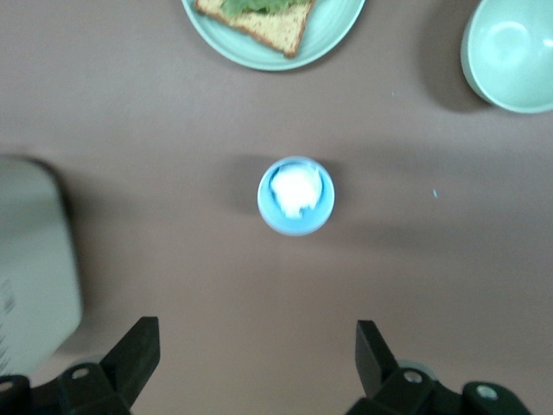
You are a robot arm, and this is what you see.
[request] Judging by the photo, is the plate near x=333, y=17 more to the left or more to the right than the pale green bowl near x=507, y=39?
[reply] left
[request] Advancing 100 mm: do the gripper fingertips pass the pale green bowl near x=507, y=39? Yes or no?
[reply] no
